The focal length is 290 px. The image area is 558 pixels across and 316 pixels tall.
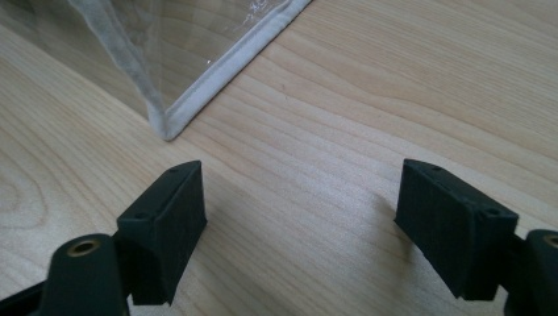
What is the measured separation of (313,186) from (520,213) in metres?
0.078

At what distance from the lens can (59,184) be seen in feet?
0.365

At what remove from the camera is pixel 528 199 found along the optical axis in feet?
0.361

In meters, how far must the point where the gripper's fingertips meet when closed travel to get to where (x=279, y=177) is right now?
0.009

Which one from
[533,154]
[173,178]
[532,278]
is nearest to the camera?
[532,278]

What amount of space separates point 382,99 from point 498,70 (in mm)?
66

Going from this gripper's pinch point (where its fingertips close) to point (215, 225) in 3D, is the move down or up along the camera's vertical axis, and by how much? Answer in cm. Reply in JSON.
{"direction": "down", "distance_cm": 1.8}

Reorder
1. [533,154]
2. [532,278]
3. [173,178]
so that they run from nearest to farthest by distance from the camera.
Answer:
[532,278], [173,178], [533,154]

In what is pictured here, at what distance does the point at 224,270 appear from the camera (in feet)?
0.317

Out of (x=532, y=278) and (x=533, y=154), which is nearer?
(x=532, y=278)

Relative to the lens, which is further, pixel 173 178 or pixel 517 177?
pixel 517 177

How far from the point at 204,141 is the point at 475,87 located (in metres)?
0.132

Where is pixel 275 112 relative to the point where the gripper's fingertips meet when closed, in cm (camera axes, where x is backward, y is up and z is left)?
(-1.8, 2.7, 1.0)

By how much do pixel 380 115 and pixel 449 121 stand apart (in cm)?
3.1

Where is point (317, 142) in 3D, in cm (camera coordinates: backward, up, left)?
(-12.2, 0.6, -1.7)

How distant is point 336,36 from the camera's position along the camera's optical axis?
0.513 feet

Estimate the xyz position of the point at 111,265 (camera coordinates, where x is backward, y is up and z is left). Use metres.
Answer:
(-0.051, -0.019, 0.030)

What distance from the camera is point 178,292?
0.093 metres

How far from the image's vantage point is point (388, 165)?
0.117 metres

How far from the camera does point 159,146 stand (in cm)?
12.1

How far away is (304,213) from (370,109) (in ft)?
0.194

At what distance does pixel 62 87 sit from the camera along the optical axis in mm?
137

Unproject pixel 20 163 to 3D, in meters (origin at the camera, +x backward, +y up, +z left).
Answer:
(-0.116, -0.003, 0.105)

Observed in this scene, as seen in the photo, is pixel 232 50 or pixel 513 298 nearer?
pixel 513 298

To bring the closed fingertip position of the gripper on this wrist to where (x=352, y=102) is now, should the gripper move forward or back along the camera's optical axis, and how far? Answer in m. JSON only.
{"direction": "forward", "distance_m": 0.021}

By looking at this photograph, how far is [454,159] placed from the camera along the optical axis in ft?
0.389

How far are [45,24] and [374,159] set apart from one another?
0.192 m
